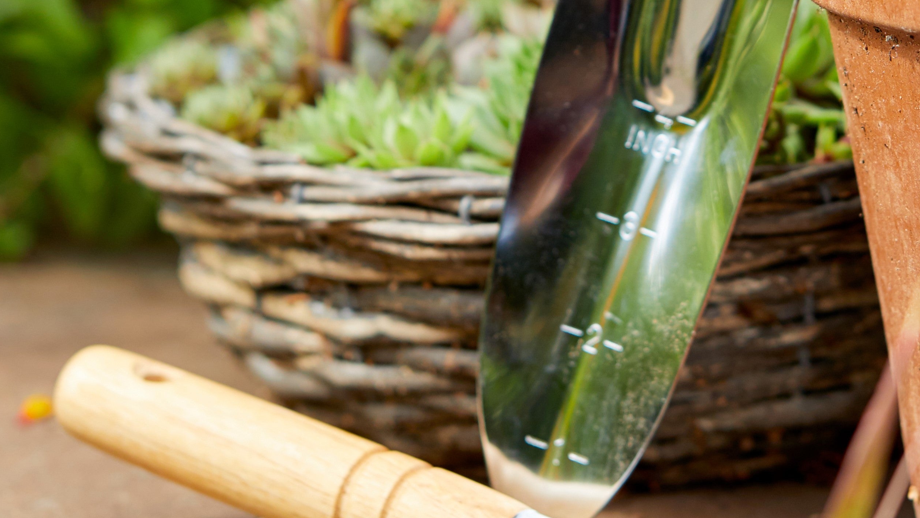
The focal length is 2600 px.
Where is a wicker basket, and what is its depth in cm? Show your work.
Location: (424, 268)
Edge pixels: (109, 149), (877, 366)
Apparent size = √((877 − 109)² + (366 − 149)²) = 798 px
True size ≈ 19.5 cm
Distance from the camera = focal length × true size / apparent size = 2600 × 19.5 / 798 = 63.5 cm
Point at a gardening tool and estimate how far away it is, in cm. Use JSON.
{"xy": [657, 28], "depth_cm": 62.4}
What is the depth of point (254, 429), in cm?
58.9
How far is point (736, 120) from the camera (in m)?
0.606
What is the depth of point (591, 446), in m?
0.596
